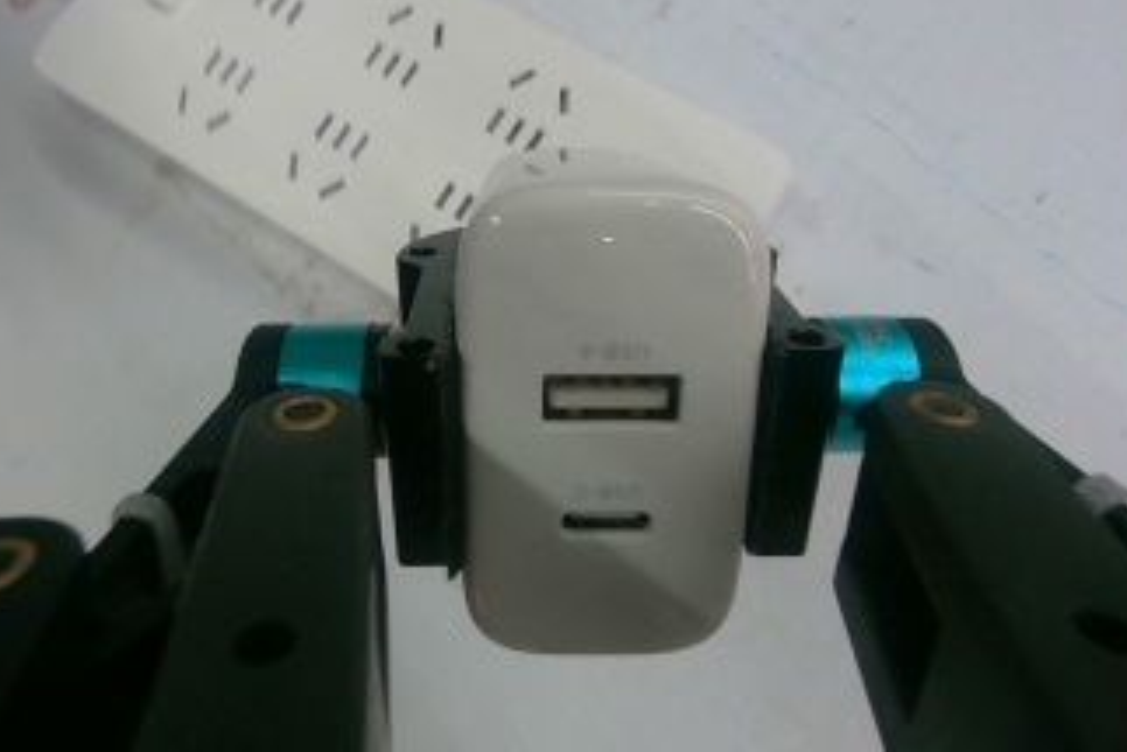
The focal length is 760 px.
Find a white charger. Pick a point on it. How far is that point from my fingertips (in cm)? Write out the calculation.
Where the fingertips would meet: pixel (577, 375), depth: about 11.2 cm
White charger: pixel (614, 264), depth: about 8.4 cm
Forward = object depth - fingertip depth = 8.4 - 11.2 = -2.8 cm
Right of the fingertips: about 0.2 cm
Down from the fingertips: about -1.4 cm
Straight-line distance = sqrt(forward^2 + right^2 + down^2) = sqrt((-2.8)^2 + 0.2^2 + (-1.4)^2) = 3.1 cm
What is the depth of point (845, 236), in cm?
22.1
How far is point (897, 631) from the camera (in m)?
0.070
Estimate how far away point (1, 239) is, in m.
0.253
